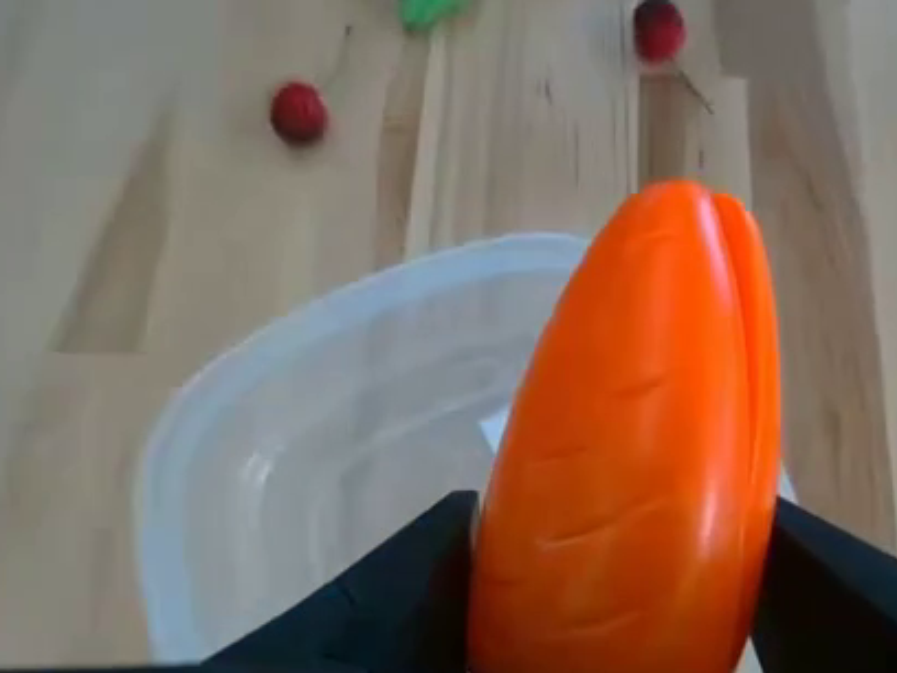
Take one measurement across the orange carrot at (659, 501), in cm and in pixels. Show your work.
Physical size ~ 3.4 cm
Opposite edges: (494, 471), (769, 521)
Apparent size = sqrt((769 - 494)**2 + (521 - 471)**2) = 280 px
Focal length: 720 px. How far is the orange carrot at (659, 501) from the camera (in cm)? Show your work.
Distance from the camera = focal length * physical size / apparent size = 720 * 3.4 / 280 = 8.7 cm
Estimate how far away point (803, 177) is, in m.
0.278
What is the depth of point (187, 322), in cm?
26.4
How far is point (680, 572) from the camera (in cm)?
8.0
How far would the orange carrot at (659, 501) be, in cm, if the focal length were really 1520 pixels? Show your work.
Distance from the camera = focal length * physical size / apparent size = 1520 * 3.4 / 280 = 18.5 cm
